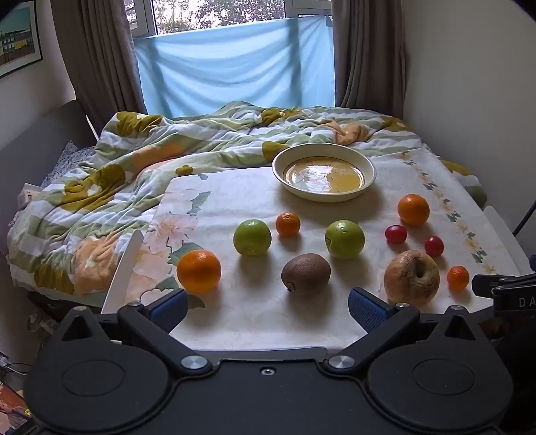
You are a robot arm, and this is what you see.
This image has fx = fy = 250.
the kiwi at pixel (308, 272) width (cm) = 6.0
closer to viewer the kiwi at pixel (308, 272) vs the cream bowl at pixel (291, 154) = kiwi
